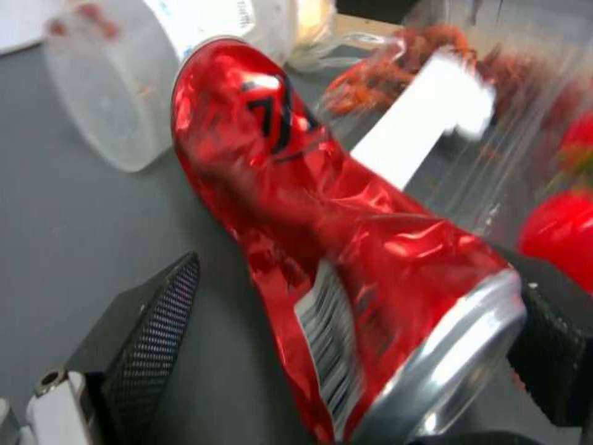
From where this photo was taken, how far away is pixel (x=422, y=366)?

5.6 cm

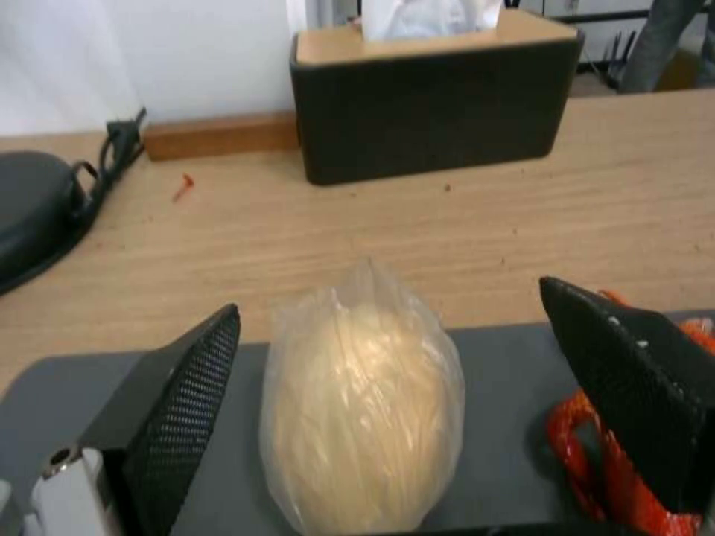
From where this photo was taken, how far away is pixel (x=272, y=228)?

32.4 cm

